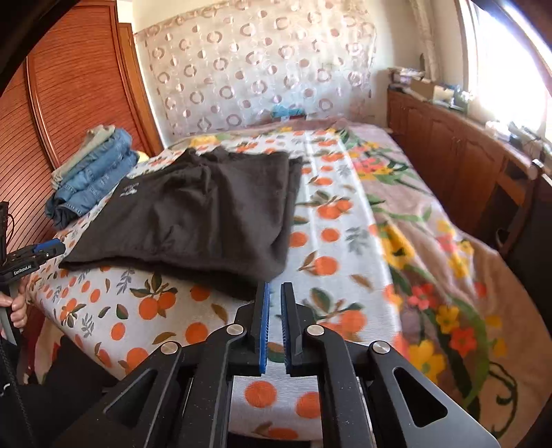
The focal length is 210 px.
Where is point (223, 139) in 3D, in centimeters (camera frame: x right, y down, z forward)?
(-33.0, -60.4, 122.6)

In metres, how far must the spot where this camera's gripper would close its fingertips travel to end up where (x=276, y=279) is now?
0.052

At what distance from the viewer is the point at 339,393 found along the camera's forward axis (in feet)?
0.148

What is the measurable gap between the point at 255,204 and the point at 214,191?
0.072m

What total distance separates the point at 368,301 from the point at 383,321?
0.021 meters

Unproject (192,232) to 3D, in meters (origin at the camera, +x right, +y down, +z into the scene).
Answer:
(-0.093, -0.002, 0.226)

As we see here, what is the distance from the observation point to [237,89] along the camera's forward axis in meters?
1.691

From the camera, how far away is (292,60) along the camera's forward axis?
1471 millimetres

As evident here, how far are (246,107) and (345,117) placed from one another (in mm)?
991

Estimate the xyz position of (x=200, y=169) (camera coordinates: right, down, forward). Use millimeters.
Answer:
(-121, -107, 318)

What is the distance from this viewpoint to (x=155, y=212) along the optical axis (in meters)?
0.271

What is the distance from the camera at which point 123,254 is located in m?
0.214

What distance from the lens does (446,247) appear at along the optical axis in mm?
451

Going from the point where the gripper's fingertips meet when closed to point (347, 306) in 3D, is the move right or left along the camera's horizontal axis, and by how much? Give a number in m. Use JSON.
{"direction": "right", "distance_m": 0.055}

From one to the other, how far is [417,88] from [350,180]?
67.60 inches

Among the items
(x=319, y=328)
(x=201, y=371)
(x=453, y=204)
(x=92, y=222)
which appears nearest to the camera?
(x=201, y=371)

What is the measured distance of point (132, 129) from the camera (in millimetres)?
1021

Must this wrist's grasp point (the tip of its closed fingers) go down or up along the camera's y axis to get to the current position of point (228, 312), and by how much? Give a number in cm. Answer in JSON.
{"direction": "down", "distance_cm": 2.7}

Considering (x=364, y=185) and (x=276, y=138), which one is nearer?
(x=276, y=138)

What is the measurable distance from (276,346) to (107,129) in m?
0.600

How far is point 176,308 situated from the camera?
169 mm

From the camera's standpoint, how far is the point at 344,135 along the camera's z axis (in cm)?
110.1

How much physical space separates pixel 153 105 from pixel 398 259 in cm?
256.8

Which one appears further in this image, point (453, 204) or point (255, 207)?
point (453, 204)

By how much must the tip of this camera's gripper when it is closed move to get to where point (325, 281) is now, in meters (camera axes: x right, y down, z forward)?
(0.042, 0.003, 0.043)

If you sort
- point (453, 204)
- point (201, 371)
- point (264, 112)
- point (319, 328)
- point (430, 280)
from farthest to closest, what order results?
1. point (264, 112)
2. point (453, 204)
3. point (430, 280)
4. point (319, 328)
5. point (201, 371)

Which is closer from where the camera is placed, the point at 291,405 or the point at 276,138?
the point at 291,405
